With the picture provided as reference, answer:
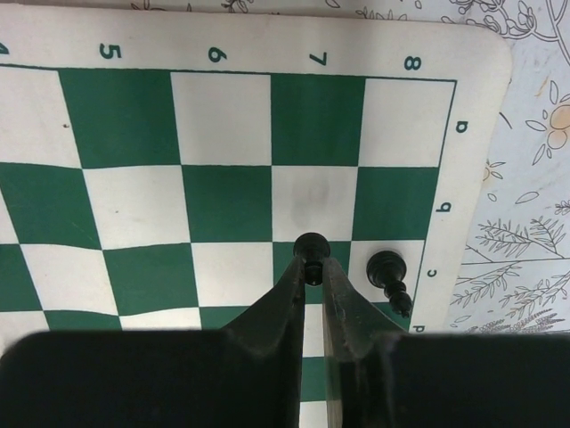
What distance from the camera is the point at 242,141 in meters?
0.16

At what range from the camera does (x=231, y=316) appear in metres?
0.20

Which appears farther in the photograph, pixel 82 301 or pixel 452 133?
pixel 82 301

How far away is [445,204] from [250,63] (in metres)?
0.11

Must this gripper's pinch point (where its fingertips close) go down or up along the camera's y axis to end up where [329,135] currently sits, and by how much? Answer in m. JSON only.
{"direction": "up", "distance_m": 0.052}

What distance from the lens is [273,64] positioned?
146 mm

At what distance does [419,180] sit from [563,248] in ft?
0.31

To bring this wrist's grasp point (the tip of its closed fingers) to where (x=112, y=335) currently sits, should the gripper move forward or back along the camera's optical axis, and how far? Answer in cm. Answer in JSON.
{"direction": "back", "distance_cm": 11.4}

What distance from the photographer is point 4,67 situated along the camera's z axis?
0.14 m

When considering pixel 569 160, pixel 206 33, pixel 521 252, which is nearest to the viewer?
pixel 206 33

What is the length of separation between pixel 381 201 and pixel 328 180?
0.03m

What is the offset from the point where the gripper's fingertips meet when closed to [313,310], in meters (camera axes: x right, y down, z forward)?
(0.003, 0.030, 0.050)

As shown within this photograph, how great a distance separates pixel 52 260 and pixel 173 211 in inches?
2.38

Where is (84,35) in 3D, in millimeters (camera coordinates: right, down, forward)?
(-69, -62, 140)

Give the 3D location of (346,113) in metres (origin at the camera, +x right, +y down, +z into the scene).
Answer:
(0.025, -0.040, 0.154)

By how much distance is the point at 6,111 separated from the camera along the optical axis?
5.94 inches

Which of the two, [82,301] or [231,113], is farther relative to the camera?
[82,301]

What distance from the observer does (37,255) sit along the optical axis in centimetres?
17.9

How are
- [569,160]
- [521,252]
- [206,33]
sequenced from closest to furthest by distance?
[206,33], [569,160], [521,252]

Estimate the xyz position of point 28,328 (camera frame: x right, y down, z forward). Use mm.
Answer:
(-125, 56, 197)

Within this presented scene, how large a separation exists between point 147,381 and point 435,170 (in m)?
0.16

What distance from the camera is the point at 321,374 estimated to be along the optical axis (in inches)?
8.64

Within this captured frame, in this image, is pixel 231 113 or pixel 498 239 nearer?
pixel 231 113

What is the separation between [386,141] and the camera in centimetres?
16.0

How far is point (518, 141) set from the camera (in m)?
0.16

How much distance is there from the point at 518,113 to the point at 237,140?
0.12 meters

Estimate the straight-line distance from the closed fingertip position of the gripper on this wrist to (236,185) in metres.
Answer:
0.05
